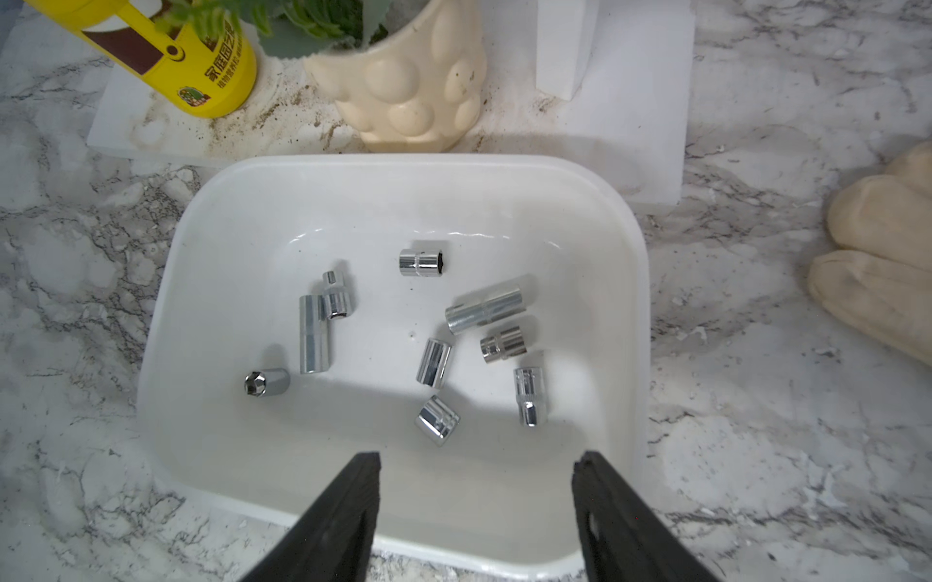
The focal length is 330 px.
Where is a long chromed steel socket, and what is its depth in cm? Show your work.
Location: (500, 304)
Edges: (447, 322), (522, 294)
Apparent span = sqrt((522 - 447)**2 + (322 - 294)**2) = 80 px
True span ~ 5.0 cm
Depth = focal length * true span / apparent span = 330 * 5.0 / 80 = 20.6 cm
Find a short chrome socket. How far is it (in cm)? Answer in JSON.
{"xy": [267, 382], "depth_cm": 20.8}
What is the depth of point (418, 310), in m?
0.21
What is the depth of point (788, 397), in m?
0.17
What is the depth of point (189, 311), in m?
0.18
